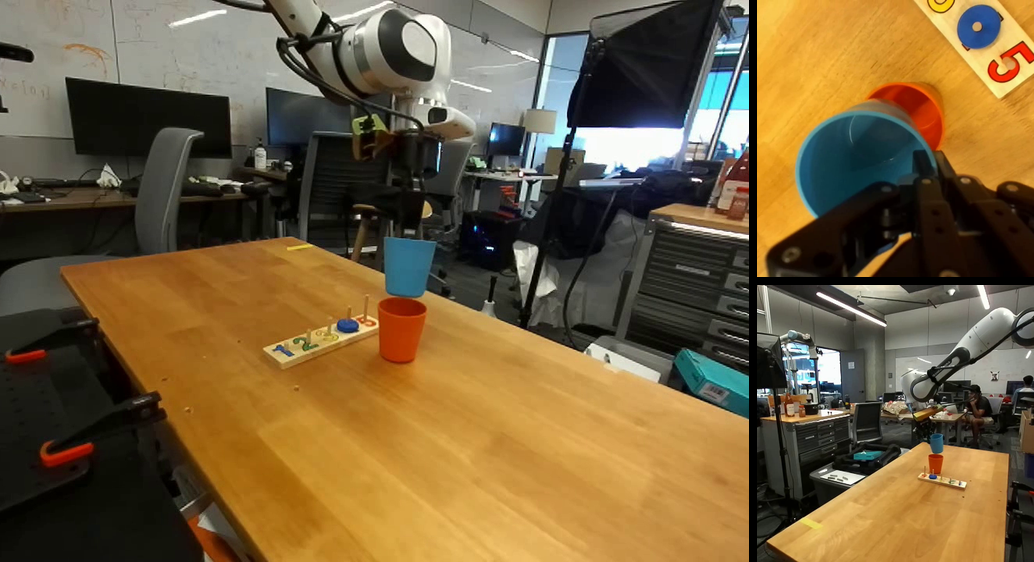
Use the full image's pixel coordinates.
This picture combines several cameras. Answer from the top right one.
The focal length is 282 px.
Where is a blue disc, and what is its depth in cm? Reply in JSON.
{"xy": [969, 35], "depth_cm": 26.3}
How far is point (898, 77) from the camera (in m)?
0.317
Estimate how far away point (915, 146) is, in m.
0.224
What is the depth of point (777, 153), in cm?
40.8
